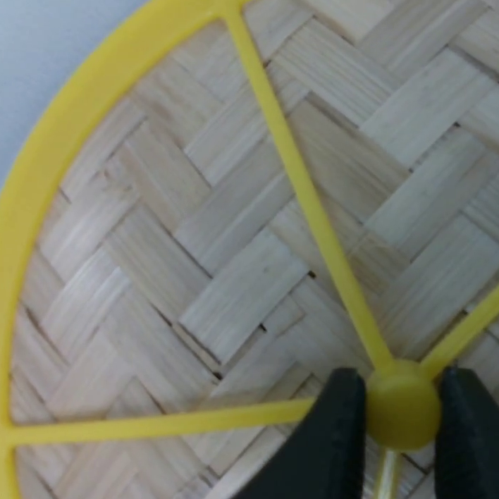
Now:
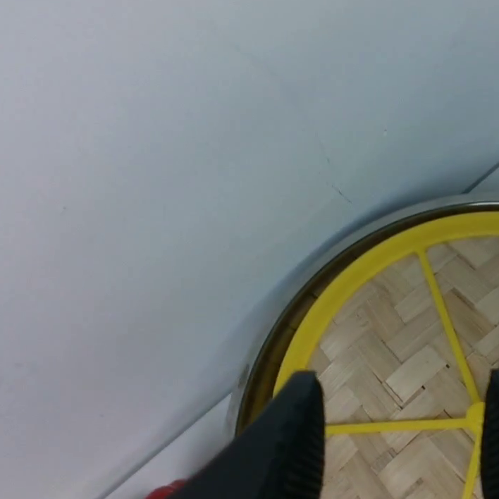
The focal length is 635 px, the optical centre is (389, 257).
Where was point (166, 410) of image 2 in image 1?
out of view
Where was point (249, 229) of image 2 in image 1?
out of view
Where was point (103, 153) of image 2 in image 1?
out of view
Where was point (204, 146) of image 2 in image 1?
out of view
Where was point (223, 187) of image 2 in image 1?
out of view
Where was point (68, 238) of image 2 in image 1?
out of view
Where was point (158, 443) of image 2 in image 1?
out of view
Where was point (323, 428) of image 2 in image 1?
on the gripper
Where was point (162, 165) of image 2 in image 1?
out of view
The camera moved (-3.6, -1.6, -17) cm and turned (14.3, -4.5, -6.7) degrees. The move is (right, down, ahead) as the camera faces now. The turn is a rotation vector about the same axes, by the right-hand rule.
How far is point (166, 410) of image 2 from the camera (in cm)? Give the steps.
In image 1: out of view, so can't triangulate
Depth by eye ≈ 38.3 cm
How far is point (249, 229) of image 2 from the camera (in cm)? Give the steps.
In image 1: out of view, so can't triangulate
Depth by eye ≈ 30.4 cm
